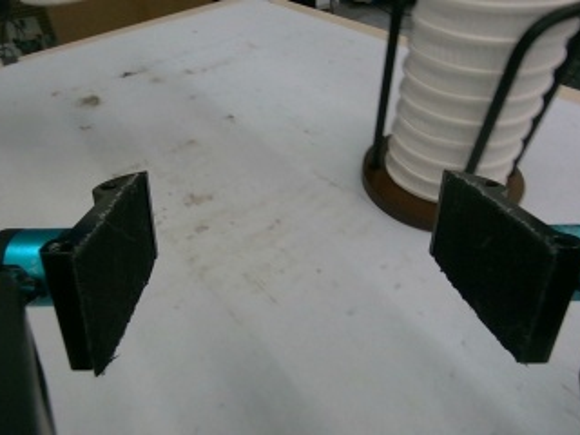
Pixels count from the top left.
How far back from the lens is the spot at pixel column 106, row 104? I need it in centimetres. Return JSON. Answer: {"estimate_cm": 38.6}
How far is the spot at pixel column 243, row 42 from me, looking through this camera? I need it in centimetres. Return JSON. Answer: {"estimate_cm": 49.8}
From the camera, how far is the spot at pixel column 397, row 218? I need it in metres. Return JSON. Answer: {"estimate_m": 0.261}
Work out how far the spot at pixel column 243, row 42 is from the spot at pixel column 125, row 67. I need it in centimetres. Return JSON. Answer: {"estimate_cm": 15.0}
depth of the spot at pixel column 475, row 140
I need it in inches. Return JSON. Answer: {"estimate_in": 8.3}
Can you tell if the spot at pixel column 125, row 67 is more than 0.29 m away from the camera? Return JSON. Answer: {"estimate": true}
